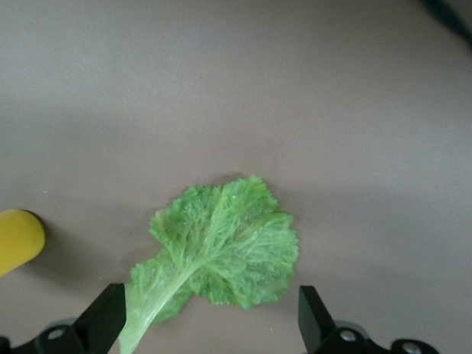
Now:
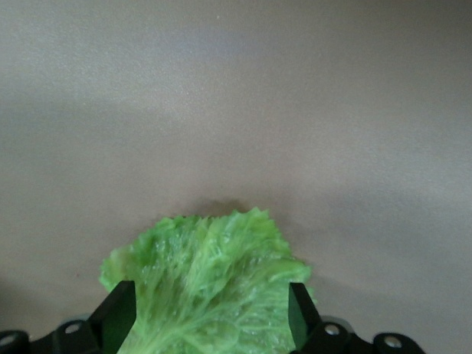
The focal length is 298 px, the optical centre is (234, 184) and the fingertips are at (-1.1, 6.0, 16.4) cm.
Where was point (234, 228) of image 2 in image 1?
[239, 189]
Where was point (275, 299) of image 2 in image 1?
[269, 239]
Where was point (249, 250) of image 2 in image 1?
[250, 207]
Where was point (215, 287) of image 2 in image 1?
[228, 231]
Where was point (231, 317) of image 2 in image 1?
[240, 253]
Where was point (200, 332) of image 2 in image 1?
[219, 263]
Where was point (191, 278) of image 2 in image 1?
[212, 226]
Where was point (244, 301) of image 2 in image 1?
[249, 241]
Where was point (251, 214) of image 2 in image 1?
[250, 179]
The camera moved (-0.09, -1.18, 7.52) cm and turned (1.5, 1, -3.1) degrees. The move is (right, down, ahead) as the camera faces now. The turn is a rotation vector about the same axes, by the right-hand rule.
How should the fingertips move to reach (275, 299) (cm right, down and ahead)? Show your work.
Match in image 1: (269, 239)
Lens distortion: small
Without the rotation = (269, 239) rotated by (-1.5, -1, 3.1) degrees = (261, 249)
Shift in y = 249 - 299 = -50 px
Pixels from centre = 249 - 184 = 65 px
Depth = (focal length × move down - pixels from centre × move ahead) / shift = (298 × (-1.18) - 65 × 7.52) / (-50) = (-351.64 - 488.8) / (-50) = -840.44 / (-50) = 16.8 cm
Right of the camera = (x - centre x) × depth / focal length = (275 - 234) × 16.8 / 298 = 2.3 cm
Down from the camera = (y - centre y) × depth / focal length = (299 - 184) × 16.8 / 298 = 6.5 cm
From the fingertips = (right, down, depth) - fingertips = (2.3, 6.5, 16.8) - (-1.1, 6.0, 16.4) = (3.4, 0.5, 0.4) cm
If I closed now, would that point be between the fingertips? maybe
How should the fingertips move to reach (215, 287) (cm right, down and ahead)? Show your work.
Match in image 1: (228, 231)
Lens distortion: small
Without the rotation = (228, 231) rotated by (-1.5, -1, 3.1) degrees = (220, 239)
Shift in y = 239 - 287 = -48 px
Pixels from centre = 239 - 184 = 55 px
Depth = (focal length × move down - pixels from centre × move ahead) / shift = (298 × (-1.18) - 55 × 7.52) / (-48) = (-351.64 - 413.6) / (-48) = -765.24 / (-48) = 15.9 cm
Right of the camera = (x - centre x) × depth / focal length = (215 - 234) × 15.9 / 298 = -1.0 cm
Down from the camera = (y - centre y) × depth / focal length = (287 - 184) × 15.9 / 298 = 5.5 cm
From the fingertips = (right, down, depth) - fingertips = (-1.0, 5.5, 15.9) - (-1.1, 6.0, 16.4) = (0.1, -0.5, -0.5) cm
If I closed now, would that point be between the fingertips? yes
